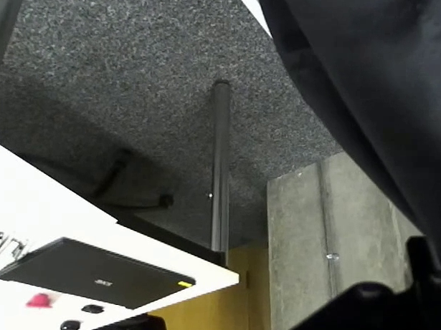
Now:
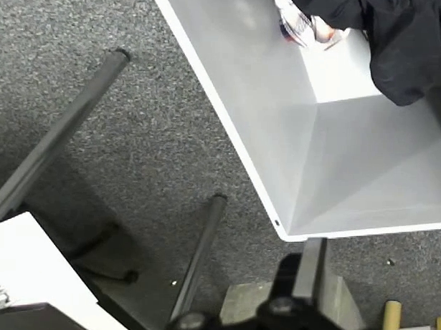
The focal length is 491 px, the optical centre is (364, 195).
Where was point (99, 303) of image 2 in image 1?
[120, 223]
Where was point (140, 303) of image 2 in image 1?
[186, 226]
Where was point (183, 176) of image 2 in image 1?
[172, 71]
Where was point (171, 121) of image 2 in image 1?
[130, 3]
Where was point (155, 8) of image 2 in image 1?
out of view
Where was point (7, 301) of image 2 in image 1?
[21, 247]
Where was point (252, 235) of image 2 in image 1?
[271, 119]
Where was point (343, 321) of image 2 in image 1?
hidden
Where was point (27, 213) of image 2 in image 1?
out of view
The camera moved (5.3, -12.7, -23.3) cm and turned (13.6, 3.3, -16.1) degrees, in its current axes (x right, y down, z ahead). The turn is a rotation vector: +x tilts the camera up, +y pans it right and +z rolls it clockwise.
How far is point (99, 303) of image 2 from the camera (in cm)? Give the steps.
In image 1: (120, 223)
Lens distortion: small
Without the rotation = (120, 223) rotated by (-13.6, -3.3, 16.1) degrees = (62, 266)
Shift in x = 62 - 99 = -37 px
Pixels from centre = 62 - 364 = -302 px
Depth = (focal length * move right - pixels from centre * move ahead) / shift = (491 * 5.3 - (-302) * (-23.3)) / (-37) = (2602.3 - 7036.6) / (-37) = -4434.3 / (-37) = 119.8 cm
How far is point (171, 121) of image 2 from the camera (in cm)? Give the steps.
In image 1: (130, 3)
Lens distortion: small
Without the rotation = (130, 3) rotated by (-13.6, -3.3, 16.1) degrees = (158, 67)
Shift in y = 67 - 121 = -54 px
Pixels from centre = 67 - 195 = -128 px
Depth = (focal length * move down - pixels from centre * move ahead) / shift = (491 * (-12.7) - (-128) * (-23.3)) / (-54) = (-6235.7 - 2982.4) / (-54) = -9218.1 / (-54) = 170.7 cm
